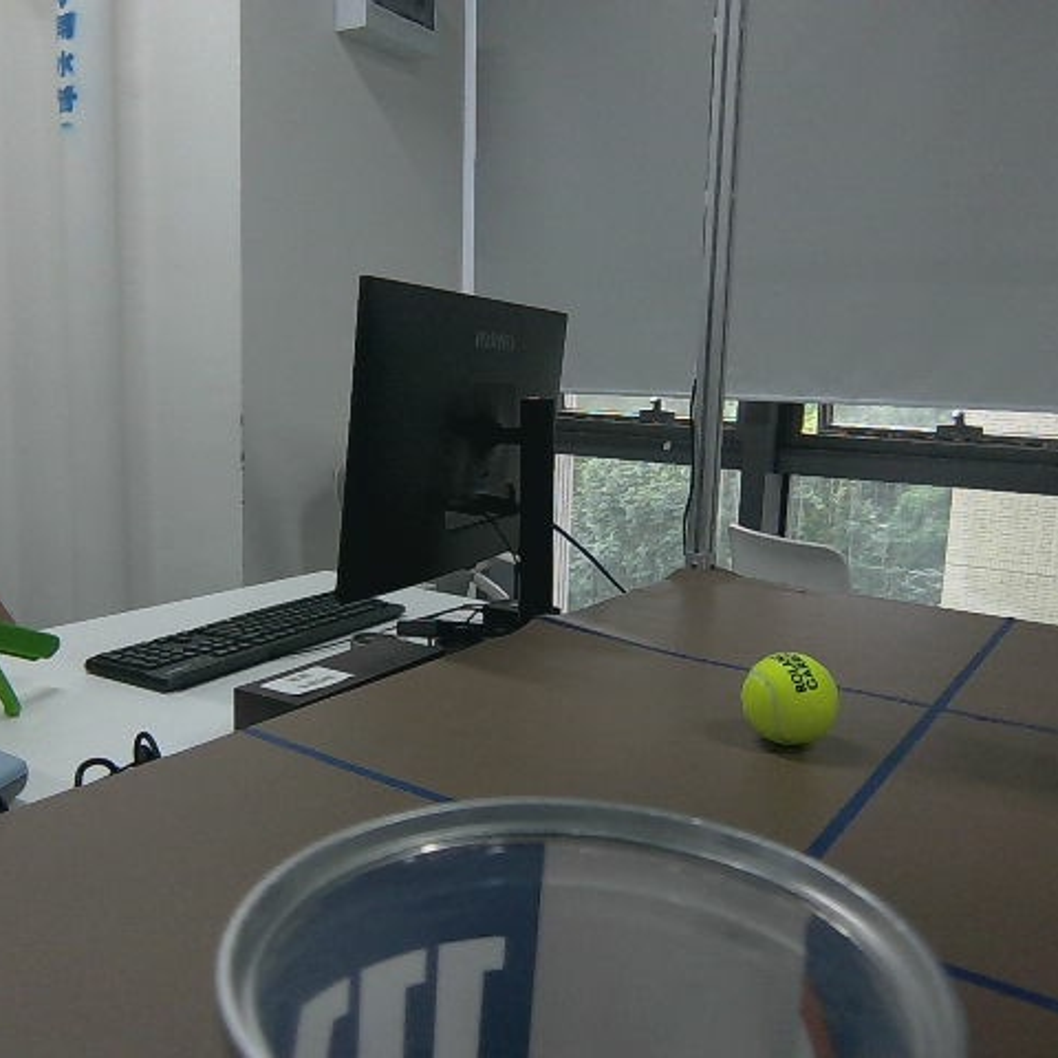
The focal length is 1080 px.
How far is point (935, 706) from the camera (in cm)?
90.9
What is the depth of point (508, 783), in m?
0.719
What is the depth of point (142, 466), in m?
2.660
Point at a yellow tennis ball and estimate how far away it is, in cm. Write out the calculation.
Location: (790, 693)
Edges: (741, 698), (838, 698)
Size in the image = 838 - 741 = 97 px
True size ≈ 7.0 cm
Depth = focal length * true size / size in the image = 1080 * 7.0 / 97 = 77.9 cm
